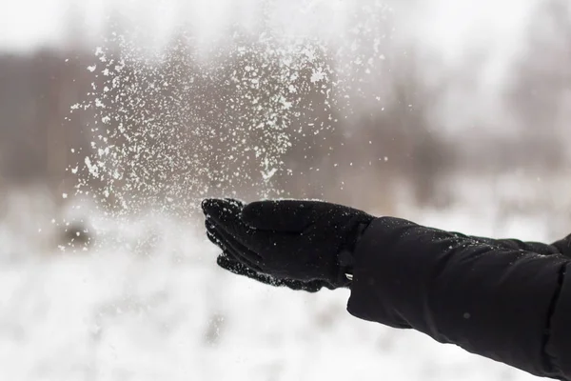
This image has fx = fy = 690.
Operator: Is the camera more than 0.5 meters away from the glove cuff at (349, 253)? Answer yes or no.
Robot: yes
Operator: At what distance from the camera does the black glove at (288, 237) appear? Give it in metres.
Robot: 0.823
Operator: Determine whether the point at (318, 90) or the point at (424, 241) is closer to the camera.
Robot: point at (424, 241)
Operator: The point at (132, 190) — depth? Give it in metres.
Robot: 1.168
